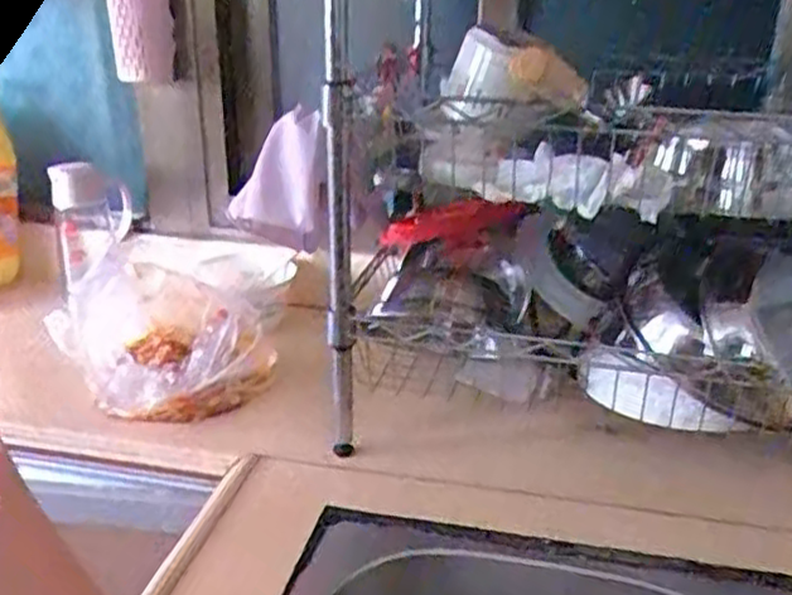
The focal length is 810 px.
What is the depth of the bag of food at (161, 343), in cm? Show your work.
Edges: (56, 309), (256, 395)
Physical span ≈ 22.7 cm
Apparent span = √((256 − 56)² + (395 − 309)²) = 218 px
Distance = focal length × physical span / apparent span = 810 × 22.7 / 218 = 84.3 cm
